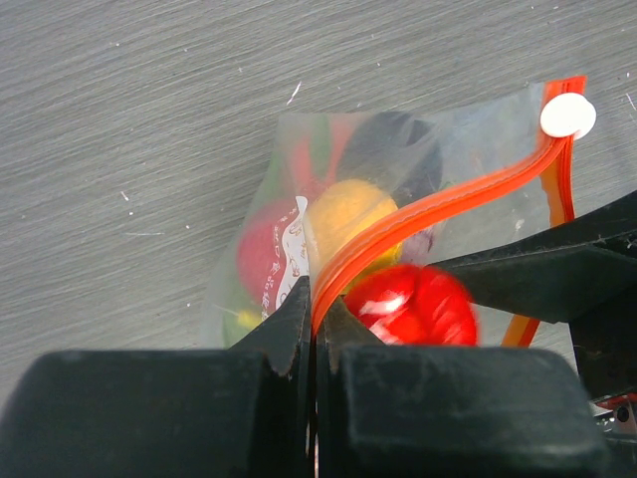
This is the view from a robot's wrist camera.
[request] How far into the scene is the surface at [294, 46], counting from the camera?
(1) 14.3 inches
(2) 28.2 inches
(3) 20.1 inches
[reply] 1
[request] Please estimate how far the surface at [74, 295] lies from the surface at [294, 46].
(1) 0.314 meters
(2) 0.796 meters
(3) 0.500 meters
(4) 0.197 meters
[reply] 1
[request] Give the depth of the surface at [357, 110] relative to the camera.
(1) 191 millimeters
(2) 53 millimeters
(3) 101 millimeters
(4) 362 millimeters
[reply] 4
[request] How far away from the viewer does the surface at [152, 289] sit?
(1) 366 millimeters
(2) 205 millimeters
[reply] 1
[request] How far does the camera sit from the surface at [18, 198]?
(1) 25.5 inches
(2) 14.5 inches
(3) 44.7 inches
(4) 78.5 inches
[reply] 2
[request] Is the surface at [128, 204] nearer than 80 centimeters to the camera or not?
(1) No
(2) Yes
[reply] 2
